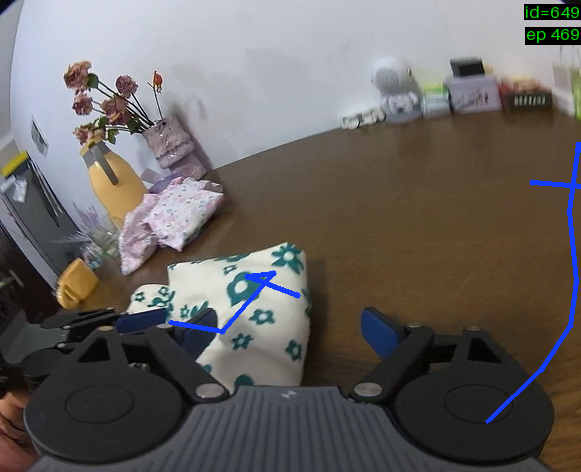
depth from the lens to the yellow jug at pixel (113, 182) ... 58.9 cm
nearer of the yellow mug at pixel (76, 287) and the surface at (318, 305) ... the surface at (318, 305)
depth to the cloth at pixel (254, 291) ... 17.5 cm
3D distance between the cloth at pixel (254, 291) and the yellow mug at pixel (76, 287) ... 59.6 cm
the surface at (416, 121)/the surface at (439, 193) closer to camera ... the surface at (439, 193)
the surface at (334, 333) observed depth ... 18.4 cm
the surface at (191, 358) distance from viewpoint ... 6.9 cm
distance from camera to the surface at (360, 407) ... 5.0 cm
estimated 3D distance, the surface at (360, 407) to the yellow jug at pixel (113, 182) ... 75.2 cm
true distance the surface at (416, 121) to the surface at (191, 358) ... 50.8 cm
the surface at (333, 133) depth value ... 55.9 cm
